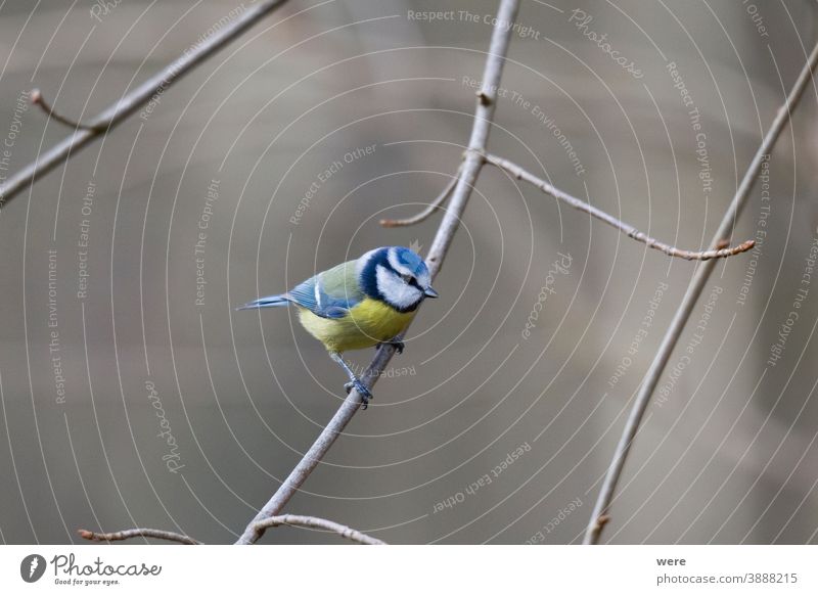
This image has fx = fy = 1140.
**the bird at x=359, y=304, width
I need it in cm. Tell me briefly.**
Close to 5.0 centimeters.

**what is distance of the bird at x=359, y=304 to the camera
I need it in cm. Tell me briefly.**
Estimated at 41.0 centimeters.

